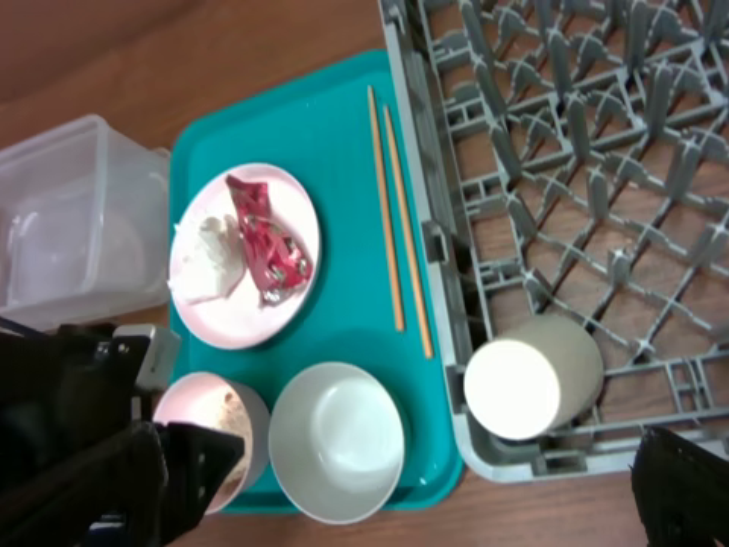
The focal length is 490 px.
[request] Camera distance of the point at (386, 467)?
(A) 401 mm
(B) 191 mm
[reply] A
[request] Tell me how far into the scene the point at (278, 157) sits, measured from the camera.
(A) 522 mm
(B) 324 mm
[reply] A
[request] So how far away from us is the point at (292, 479) in this picture?
(A) 402 mm
(B) 631 mm
[reply] A
[request] What's the z-distance of the point at (585, 327) from the camera?
(A) 588 mm
(B) 343 mm
[reply] B
[request] what is the distance from camera to the point at (419, 424) minus the distance to the point at (678, 465)
(A) 482 mm
(B) 322 mm
[reply] B
[request] Distance of the point at (289, 259) from the lens?
(A) 655 mm
(B) 460 mm
(C) 932 mm
[reply] B
